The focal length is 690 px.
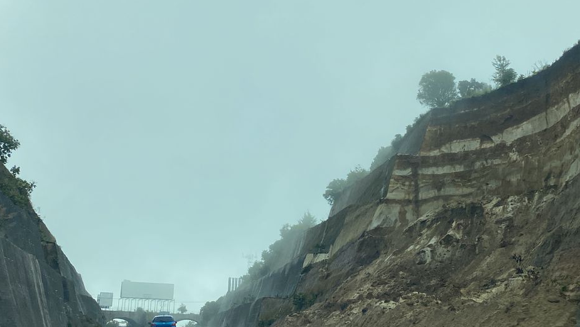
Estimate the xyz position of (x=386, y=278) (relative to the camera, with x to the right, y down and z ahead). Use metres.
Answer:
(6.26, 7.33, 44.41)

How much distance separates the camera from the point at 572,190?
118ft

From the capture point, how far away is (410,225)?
49.2 meters

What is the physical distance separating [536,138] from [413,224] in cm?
1067

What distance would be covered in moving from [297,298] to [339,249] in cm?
527

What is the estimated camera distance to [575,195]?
3519 centimetres

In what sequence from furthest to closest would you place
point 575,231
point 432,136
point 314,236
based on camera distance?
point 314,236, point 432,136, point 575,231

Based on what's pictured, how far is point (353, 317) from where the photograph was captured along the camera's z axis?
42172mm

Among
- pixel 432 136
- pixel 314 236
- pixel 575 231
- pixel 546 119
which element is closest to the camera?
pixel 575 231

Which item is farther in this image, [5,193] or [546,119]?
[5,193]

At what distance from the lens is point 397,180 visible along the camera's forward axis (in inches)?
2060

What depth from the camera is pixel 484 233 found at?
137 feet

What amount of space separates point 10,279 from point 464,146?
30402 mm

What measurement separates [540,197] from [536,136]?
217 inches

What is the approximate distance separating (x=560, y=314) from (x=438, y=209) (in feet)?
69.8

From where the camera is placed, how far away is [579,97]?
4000 centimetres

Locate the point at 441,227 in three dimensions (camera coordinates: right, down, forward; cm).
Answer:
(1002, 421, 4520)

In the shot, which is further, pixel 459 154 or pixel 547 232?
pixel 459 154

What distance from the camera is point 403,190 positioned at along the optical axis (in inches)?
2045

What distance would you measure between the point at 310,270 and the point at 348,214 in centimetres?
670

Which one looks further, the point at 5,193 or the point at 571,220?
the point at 5,193

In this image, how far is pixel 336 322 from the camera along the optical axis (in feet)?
143

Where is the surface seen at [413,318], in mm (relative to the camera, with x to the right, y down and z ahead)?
(6412, 7996, 35813)
